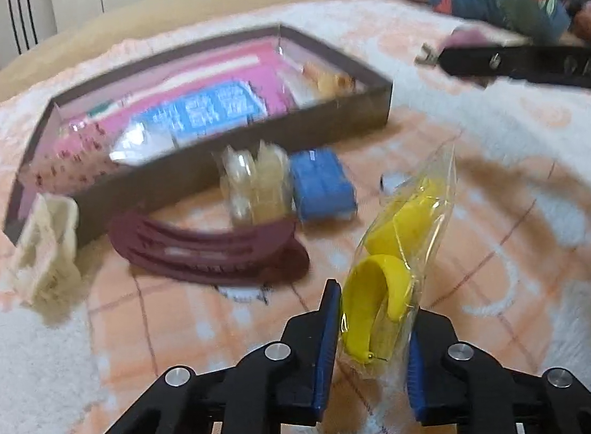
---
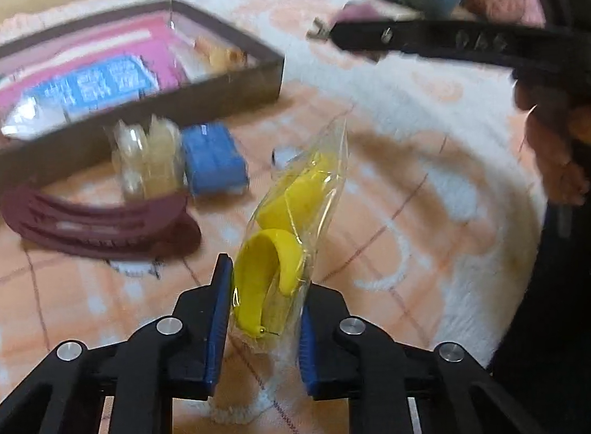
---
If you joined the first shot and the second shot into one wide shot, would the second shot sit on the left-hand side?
no
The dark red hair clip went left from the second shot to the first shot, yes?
no
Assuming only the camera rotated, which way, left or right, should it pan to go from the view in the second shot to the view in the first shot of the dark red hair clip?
left
